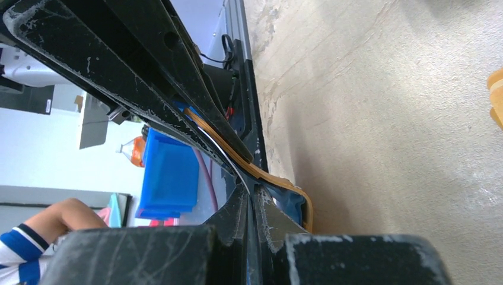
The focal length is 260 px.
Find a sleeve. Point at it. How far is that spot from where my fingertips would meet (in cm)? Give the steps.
Where the fingertips would meet: pixel (253, 191), depth: about 14.8 cm
Sleeve: pixel (23, 246), depth: about 78.1 cm
Forward = object depth - fingertip depth = 78.1 - 14.8 = 63.3 cm
Right of the fingertips: about -71.3 cm
Down from the fingertips: about 28.0 cm
Total distance = sqrt(forward^2 + right^2 + down^2) = sqrt(63.3^2 + (-71.3)^2 + 28.0^2) = 99.4 cm
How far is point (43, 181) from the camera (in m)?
2.226
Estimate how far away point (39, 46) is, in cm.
10.1
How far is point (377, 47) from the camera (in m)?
0.173
